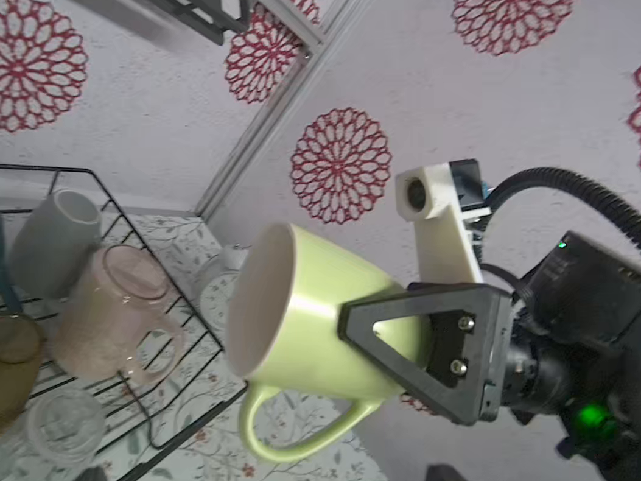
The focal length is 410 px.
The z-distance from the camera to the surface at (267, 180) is 87.7 cm.
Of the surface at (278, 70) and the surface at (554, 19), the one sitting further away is the surface at (278, 70).
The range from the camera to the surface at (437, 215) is 25.8 cm.
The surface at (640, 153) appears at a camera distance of 60.5 cm.
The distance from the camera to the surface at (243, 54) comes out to 69.6 cm.
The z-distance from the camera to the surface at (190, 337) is 57.8 cm.
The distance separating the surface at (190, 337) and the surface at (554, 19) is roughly 68.8 cm.
